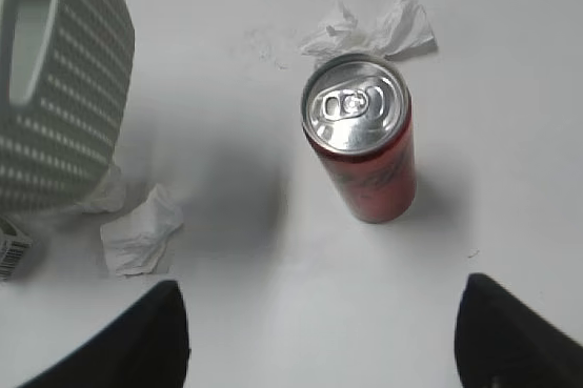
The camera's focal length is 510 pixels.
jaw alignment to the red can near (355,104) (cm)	1.8 right, 1.7 up
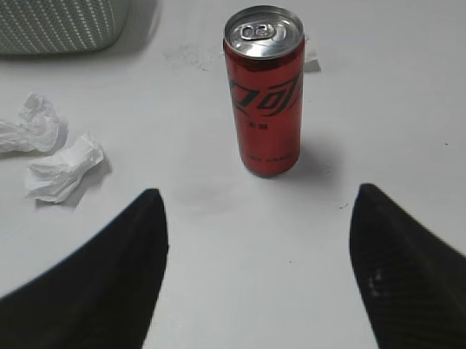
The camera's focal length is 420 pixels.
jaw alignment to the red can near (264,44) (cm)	0.6 right, 1.1 up
